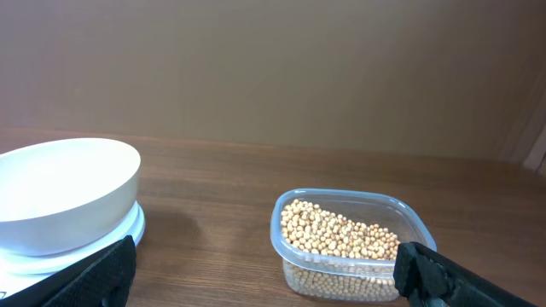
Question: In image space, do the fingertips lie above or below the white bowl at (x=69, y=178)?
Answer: below

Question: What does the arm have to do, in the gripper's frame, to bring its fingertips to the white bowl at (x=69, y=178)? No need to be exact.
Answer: 267 millimeters left / 110 millimeters down / 241 millimeters forward

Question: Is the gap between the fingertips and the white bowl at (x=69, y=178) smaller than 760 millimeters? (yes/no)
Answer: yes

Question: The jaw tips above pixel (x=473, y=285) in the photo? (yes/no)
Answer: yes

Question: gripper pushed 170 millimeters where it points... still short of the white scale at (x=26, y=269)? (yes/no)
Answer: no

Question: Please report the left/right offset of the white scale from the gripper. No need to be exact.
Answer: 232 millimeters left

